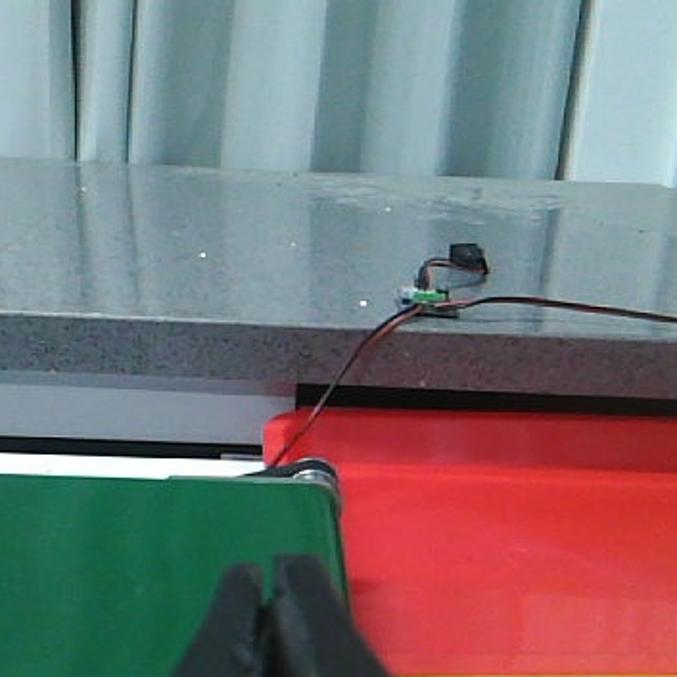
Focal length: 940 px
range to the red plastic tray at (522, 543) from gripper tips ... 43.1cm.
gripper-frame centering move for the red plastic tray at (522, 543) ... Right: 13.7cm, then down: 19.7cm.
